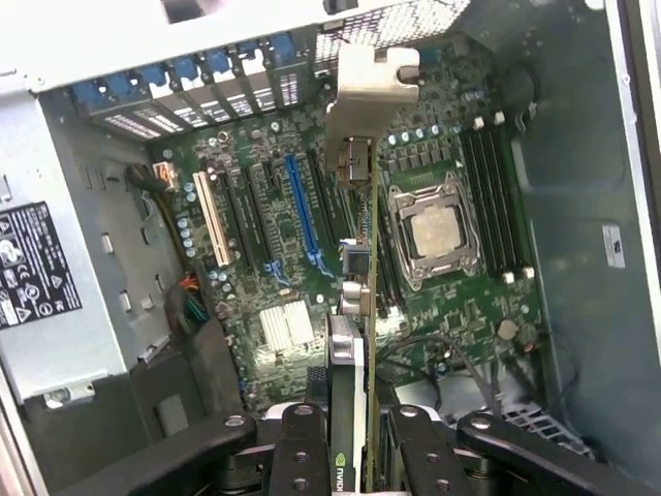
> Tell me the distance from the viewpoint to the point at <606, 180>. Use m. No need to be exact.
0.27 meters
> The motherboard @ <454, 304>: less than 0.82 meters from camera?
Yes
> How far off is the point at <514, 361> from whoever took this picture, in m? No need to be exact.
0.42 meters
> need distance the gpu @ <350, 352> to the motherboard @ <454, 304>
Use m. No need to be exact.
0.29 meters
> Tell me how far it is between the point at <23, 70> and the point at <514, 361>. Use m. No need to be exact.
0.46 meters
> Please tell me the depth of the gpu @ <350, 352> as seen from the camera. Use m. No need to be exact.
0.13 meters
